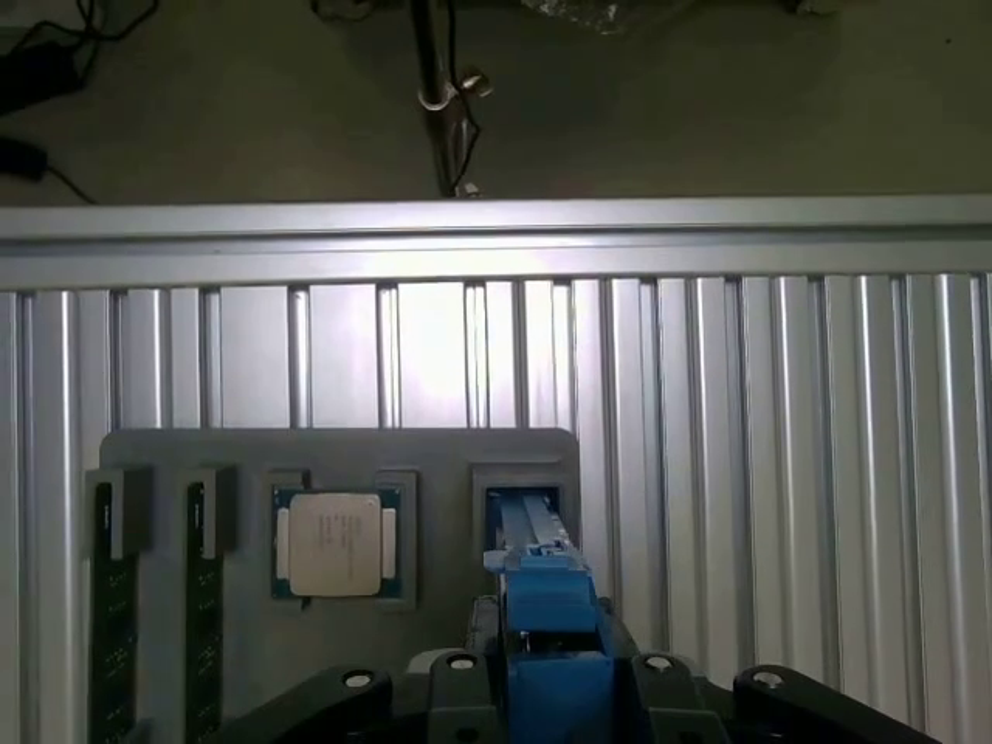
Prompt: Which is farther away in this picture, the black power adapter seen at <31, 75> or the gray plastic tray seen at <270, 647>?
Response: the black power adapter

